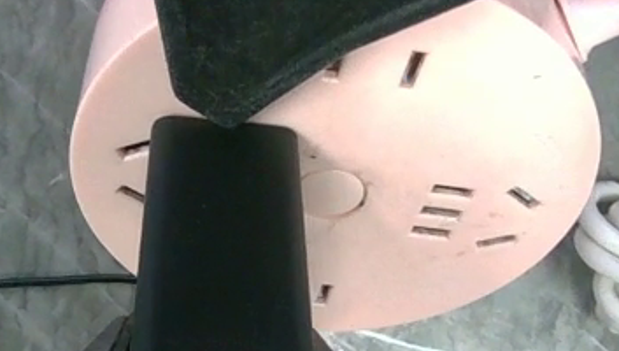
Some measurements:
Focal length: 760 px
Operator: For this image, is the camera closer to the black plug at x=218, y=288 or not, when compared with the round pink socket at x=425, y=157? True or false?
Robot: true
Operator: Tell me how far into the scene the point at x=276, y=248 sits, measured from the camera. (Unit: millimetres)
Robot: The camera is 113 millimetres from the point at x=276, y=248.
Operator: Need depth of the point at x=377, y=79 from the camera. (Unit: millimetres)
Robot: It's about 125 millimetres away.
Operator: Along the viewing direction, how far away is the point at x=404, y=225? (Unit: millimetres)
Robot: Maybe 146 millimetres.
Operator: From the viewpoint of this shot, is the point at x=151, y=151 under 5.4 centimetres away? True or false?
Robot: false
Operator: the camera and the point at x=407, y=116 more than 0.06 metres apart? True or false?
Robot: true
